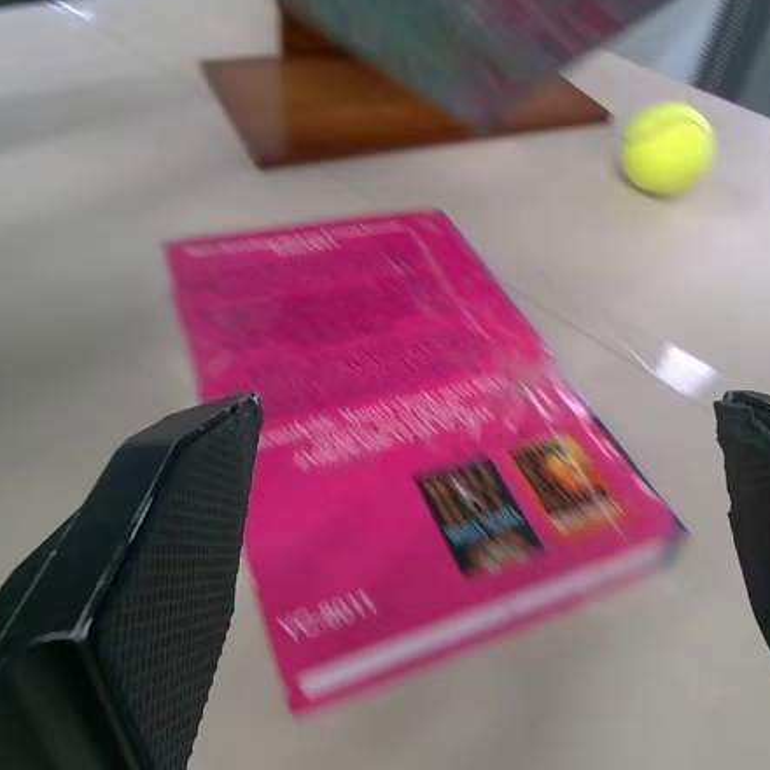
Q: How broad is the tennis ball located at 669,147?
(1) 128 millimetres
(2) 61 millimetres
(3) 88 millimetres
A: 2
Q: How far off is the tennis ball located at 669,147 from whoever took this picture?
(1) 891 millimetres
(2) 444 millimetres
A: 2
